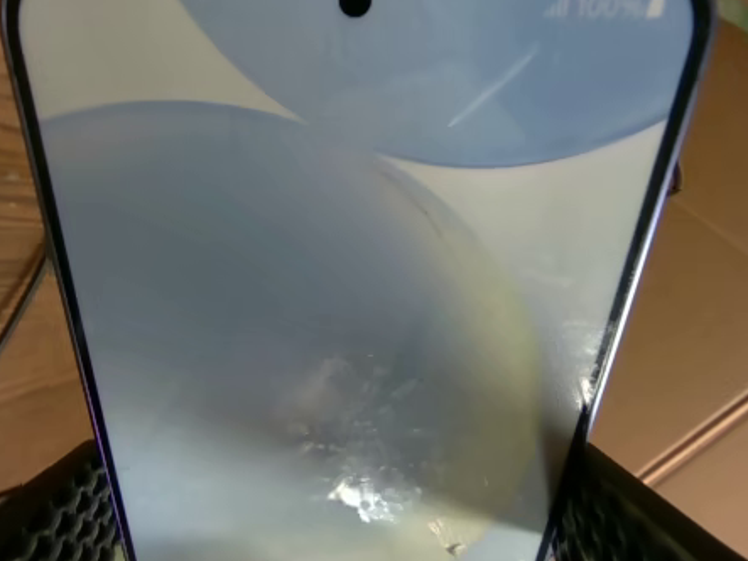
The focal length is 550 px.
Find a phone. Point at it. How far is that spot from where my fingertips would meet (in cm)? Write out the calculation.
Where the fingertips would meet: at (314, 472), depth: about 9.5 cm
Phone: at (355, 152), depth: about 6.4 cm
Ahead = object depth - fingertip depth = 6.4 - 9.5 = -3.1 cm
Right of the fingertips: about 0.5 cm
Down from the fingertips: about -4.8 cm
Straight-line distance = sqrt(ahead^2 + right^2 + down^2) = sqrt((-3.1)^2 + 0.5^2 + (-4.8)^2) = 5.7 cm
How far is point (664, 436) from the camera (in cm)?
79.4
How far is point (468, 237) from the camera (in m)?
0.068
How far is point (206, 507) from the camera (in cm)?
9.0
